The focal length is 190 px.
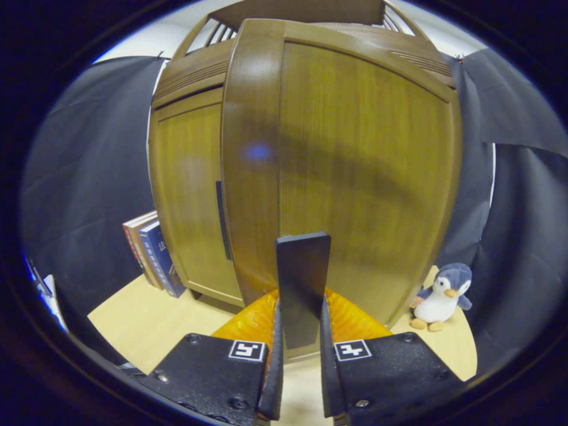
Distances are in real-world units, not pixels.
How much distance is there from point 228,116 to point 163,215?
36.0cm

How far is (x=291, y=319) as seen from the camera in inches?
4.35

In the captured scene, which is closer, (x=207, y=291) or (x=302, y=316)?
(x=302, y=316)

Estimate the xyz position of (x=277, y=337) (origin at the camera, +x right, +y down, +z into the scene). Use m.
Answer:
(-0.005, 0.071, 0.075)

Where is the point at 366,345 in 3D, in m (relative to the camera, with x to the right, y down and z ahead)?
(0.033, 0.064, 0.055)

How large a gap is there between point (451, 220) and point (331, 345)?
3.154ft

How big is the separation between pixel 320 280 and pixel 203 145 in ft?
0.988

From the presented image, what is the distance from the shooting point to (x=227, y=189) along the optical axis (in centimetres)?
12.8

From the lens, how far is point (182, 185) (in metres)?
0.325

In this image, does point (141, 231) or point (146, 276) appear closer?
point (141, 231)

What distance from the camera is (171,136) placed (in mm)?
293

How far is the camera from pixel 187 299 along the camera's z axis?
0.493m

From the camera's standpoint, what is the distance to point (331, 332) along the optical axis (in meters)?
0.076

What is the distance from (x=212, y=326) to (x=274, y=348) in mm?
484

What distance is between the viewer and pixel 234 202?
0.132m

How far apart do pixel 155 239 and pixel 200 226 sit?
8.14 inches

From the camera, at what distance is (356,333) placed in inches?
2.79

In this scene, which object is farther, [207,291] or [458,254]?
[458,254]

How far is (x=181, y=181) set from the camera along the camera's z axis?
323 mm

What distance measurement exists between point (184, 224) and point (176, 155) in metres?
0.161

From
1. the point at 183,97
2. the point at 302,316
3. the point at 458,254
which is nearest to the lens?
the point at 302,316

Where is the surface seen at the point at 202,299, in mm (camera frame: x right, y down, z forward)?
(-265, 306, 499)

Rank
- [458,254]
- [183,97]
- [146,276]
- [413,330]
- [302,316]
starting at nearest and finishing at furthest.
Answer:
[302,316] → [183,97] → [413,330] → [146,276] → [458,254]
